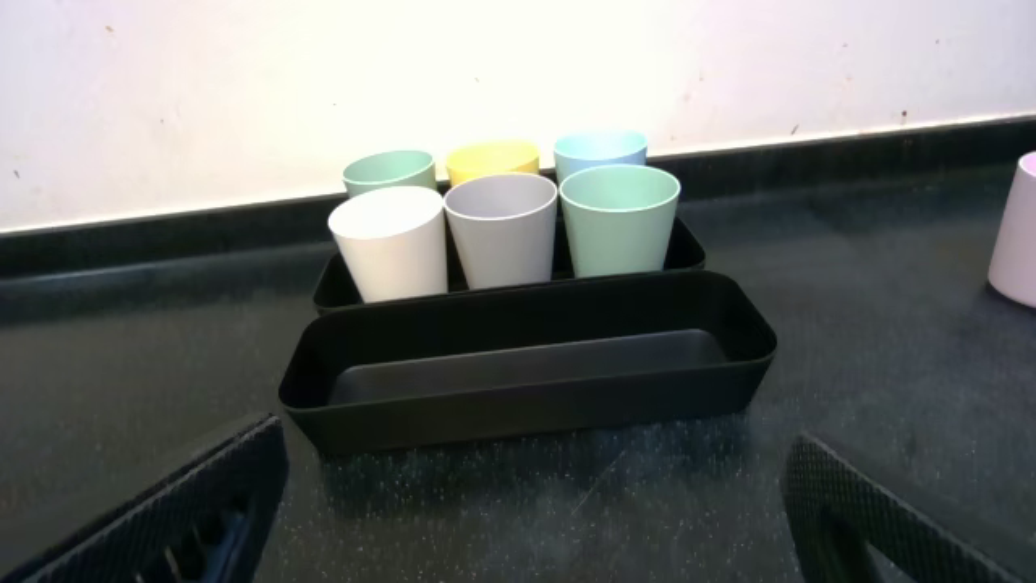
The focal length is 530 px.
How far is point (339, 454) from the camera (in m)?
0.295
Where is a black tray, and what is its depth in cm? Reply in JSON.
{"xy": [612, 350], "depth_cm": 34.8}
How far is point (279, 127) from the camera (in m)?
0.493
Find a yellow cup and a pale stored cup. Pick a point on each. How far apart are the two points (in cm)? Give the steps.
Yellow cup: pixel (502, 156), depth ≈ 45.7 cm
Pale stored cup: pixel (520, 196), depth ≈ 38.3 cm
Gap in the image plane ≈ 5.1 cm
Depth gap = 45.7 - 38.3 = 7.4 cm
Distance = sqrt(gap in the image plane^2 + depth gap^2) = sqrt(5.1^2 + 7.4^2) = 9.0 cm
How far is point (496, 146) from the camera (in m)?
0.463
